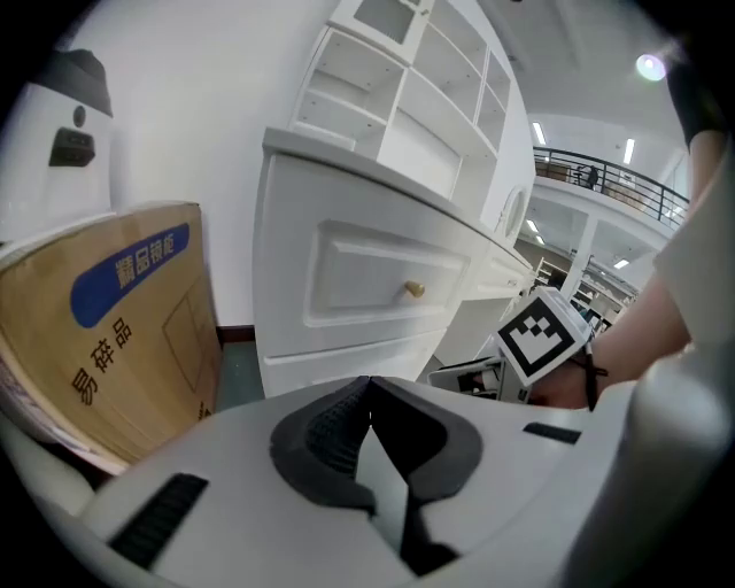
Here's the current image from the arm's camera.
Q1. Say the depth of pixel (409, 348). Use inches.
A1. 13.8

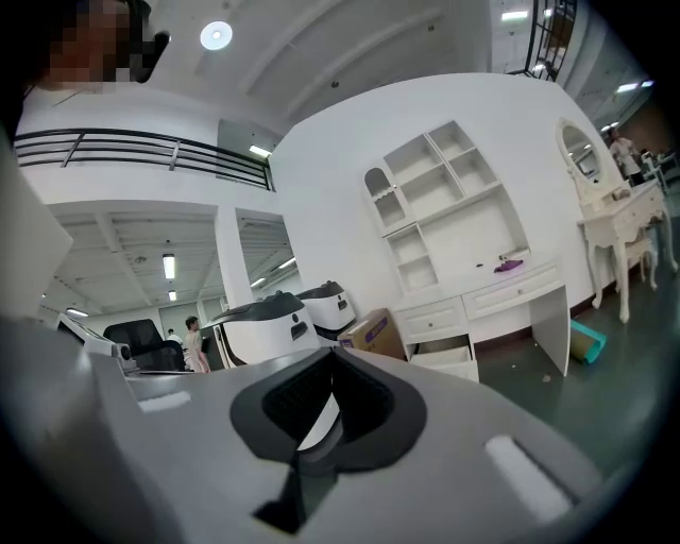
Q2. Say the depth of pixel (381, 288). Use inches.
A2. 59.8

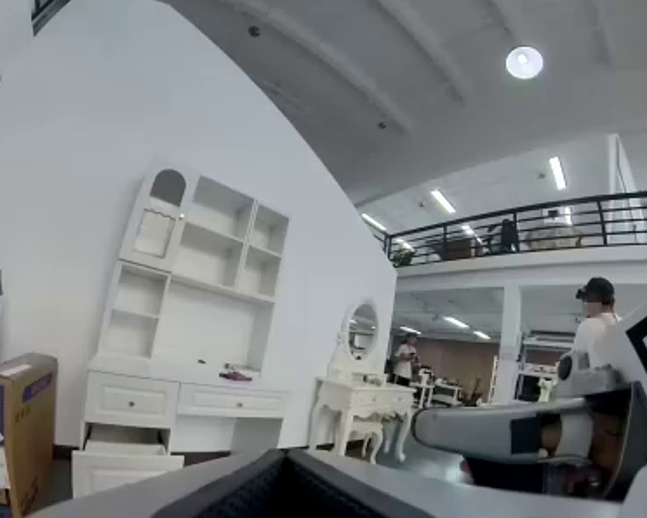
Q3. Say the depth of pixel (134, 186). Use inches.
A3. 56.3

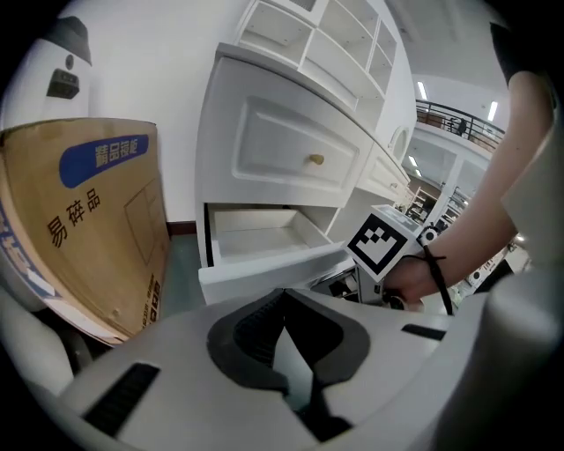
Q4. Say the depth of pixel (386, 176). Use inches.
A4. 16.6

